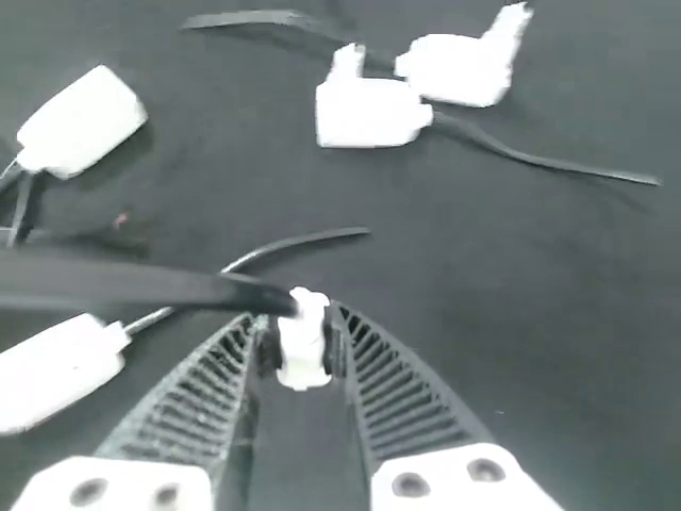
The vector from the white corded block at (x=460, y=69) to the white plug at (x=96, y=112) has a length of 19 centimeters.
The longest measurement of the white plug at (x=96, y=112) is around 6 centimeters.
